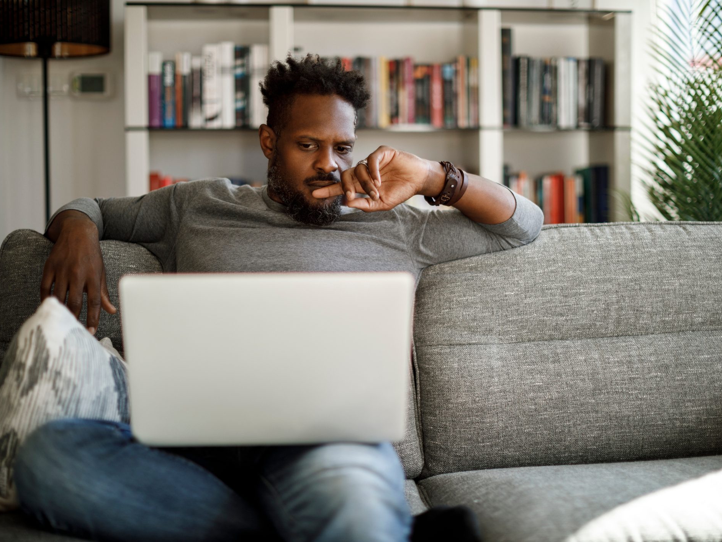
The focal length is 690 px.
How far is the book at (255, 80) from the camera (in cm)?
281.1
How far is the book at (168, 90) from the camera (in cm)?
280.9
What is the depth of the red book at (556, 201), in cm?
304.3
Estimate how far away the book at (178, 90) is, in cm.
281.8
